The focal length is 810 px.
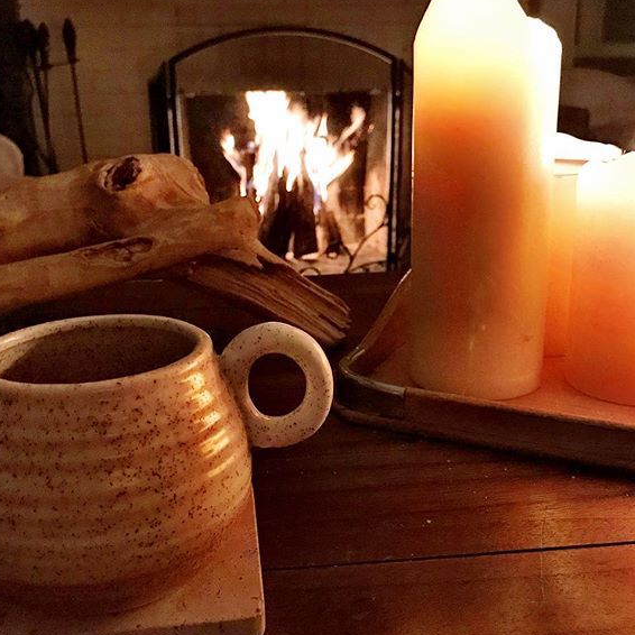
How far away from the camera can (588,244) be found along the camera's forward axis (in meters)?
0.51

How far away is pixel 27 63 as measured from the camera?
64.0 inches

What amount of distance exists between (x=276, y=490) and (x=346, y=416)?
10 cm

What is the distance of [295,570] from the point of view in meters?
0.38

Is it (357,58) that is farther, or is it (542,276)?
(357,58)

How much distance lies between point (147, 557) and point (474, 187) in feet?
0.96

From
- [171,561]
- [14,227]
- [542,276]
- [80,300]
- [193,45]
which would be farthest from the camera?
[193,45]

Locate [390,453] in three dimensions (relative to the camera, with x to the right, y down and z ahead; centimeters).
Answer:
(5, 8, 50)

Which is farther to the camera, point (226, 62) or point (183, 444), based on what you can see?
point (226, 62)

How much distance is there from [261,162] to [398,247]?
0.35 m

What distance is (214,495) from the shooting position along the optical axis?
34cm

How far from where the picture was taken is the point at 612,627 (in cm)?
34

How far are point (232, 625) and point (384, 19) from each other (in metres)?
1.55

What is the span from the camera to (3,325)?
0.76 meters

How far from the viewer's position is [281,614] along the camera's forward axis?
0.35 meters

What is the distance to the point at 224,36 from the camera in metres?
1.60

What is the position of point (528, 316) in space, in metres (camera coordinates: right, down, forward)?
(0.14, 0.00, 0.52)

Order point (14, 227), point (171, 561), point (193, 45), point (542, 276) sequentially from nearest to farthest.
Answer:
1. point (171, 561)
2. point (542, 276)
3. point (14, 227)
4. point (193, 45)

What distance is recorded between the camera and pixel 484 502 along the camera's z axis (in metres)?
0.44

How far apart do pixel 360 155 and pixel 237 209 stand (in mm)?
1114

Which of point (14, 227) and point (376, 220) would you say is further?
point (376, 220)

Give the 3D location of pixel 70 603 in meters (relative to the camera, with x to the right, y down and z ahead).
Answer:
(-0.10, 0.11, 0.32)

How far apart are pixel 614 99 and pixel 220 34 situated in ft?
2.86
